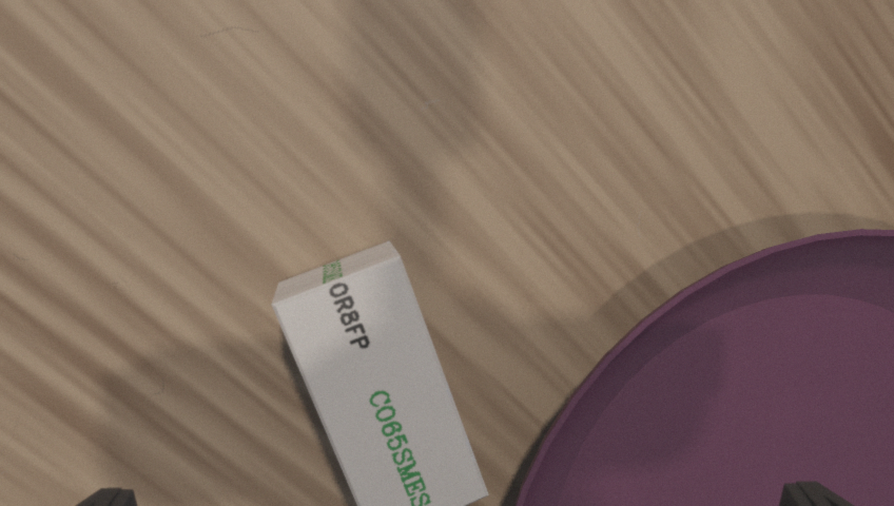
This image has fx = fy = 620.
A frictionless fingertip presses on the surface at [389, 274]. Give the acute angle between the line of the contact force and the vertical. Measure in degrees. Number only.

0

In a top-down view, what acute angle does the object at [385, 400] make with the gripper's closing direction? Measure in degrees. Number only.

72

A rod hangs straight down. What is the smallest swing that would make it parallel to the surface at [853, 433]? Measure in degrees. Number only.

90

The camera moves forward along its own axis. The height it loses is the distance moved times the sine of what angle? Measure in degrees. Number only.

75

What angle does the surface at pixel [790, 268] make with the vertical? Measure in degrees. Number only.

53

